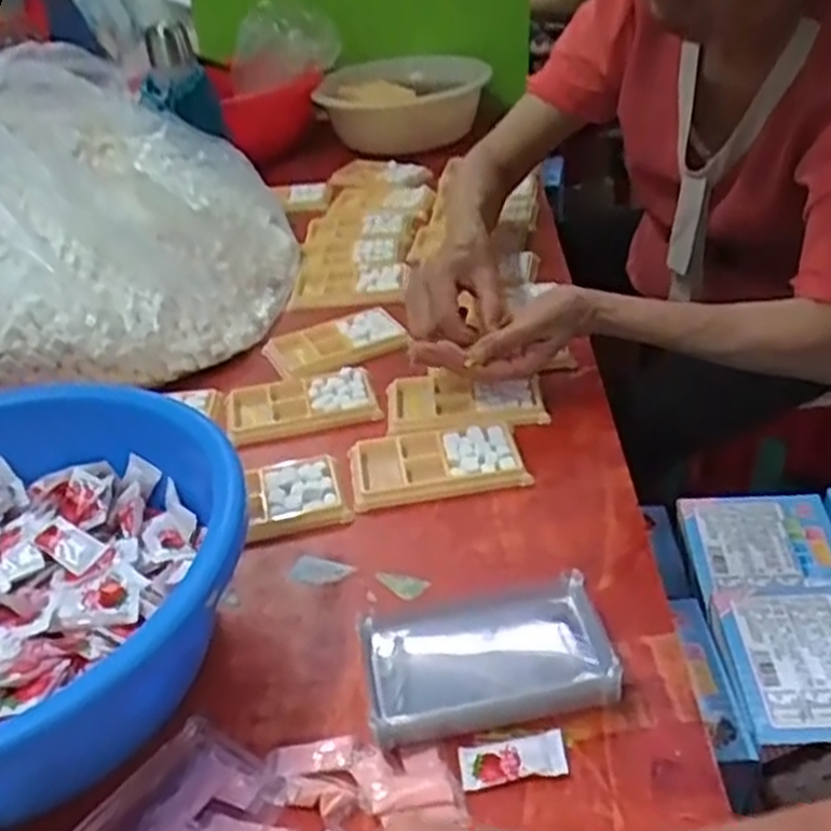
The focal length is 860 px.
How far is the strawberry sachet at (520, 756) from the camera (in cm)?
46.8
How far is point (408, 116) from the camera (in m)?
1.329
